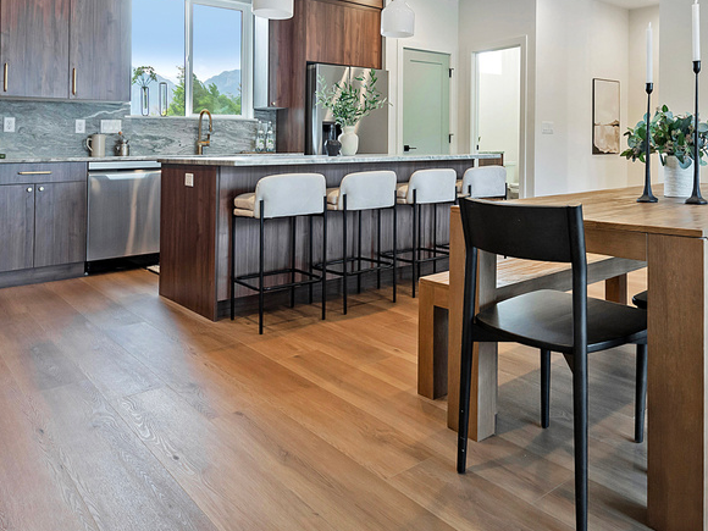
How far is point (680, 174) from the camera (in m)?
2.232
